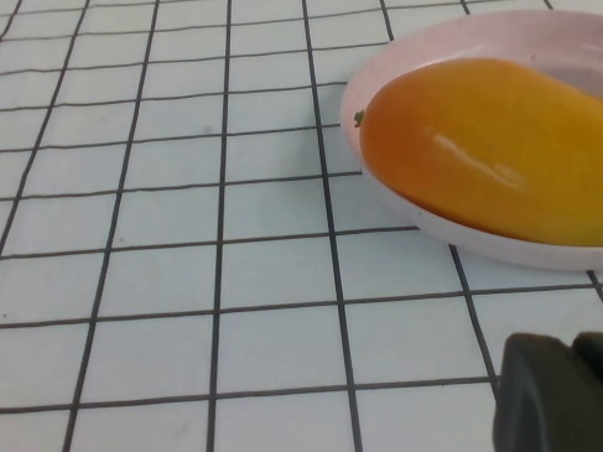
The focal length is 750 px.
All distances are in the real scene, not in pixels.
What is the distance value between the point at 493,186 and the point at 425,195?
0.097 feet

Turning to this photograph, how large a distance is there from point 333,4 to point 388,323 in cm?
25.3

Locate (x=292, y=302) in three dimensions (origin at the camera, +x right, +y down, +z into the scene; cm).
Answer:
(-0.3, 2.9, 28.4)

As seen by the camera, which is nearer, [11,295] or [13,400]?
[13,400]

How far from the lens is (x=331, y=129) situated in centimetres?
36.5

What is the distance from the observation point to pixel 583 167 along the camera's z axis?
265 millimetres

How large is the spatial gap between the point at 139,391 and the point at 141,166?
0.13 meters

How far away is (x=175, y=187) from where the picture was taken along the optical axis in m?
0.34

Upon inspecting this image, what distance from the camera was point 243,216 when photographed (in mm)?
323

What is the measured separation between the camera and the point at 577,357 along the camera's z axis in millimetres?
103

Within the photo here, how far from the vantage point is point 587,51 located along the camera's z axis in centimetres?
38.6

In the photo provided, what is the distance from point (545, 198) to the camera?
0.878 ft

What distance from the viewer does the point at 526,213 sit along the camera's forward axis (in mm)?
271

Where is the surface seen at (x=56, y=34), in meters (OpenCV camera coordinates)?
(-0.150, -0.117, 0.459)

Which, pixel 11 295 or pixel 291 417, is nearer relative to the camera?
pixel 291 417

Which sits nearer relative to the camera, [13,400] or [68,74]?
[13,400]

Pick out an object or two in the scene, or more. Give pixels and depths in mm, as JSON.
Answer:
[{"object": "fruit", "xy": [513, 155], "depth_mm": 274}, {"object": "pink plate", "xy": [463, 41], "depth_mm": 387}]

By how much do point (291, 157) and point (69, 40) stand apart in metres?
0.19
